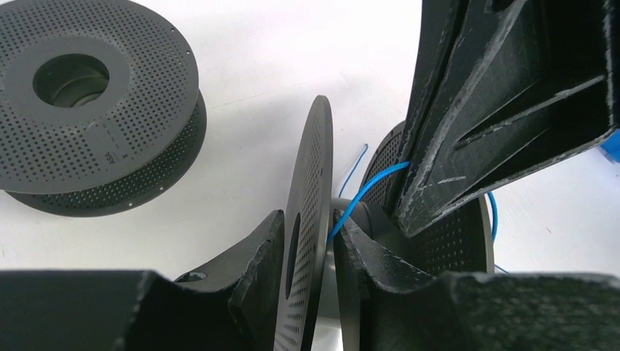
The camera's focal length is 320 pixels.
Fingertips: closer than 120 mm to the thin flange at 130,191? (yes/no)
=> no
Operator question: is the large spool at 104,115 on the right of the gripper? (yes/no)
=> no
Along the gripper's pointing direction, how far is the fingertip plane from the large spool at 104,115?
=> about 116 mm
